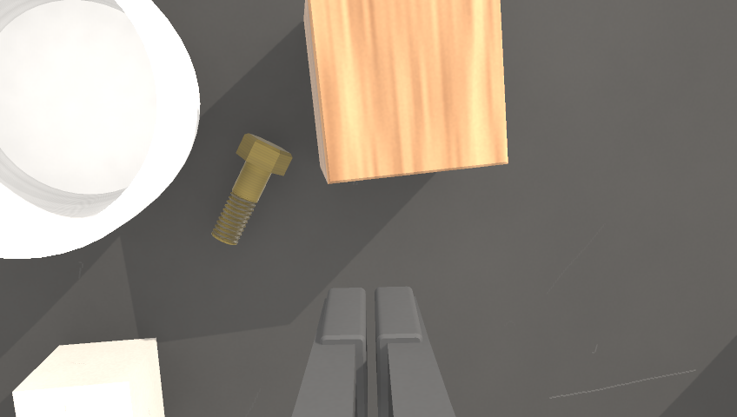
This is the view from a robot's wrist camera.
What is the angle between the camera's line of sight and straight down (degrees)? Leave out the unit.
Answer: 12
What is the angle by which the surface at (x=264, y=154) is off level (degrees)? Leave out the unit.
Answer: 0
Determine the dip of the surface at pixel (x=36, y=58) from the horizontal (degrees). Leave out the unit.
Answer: 0
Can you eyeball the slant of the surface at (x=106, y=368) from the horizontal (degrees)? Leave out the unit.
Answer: 90
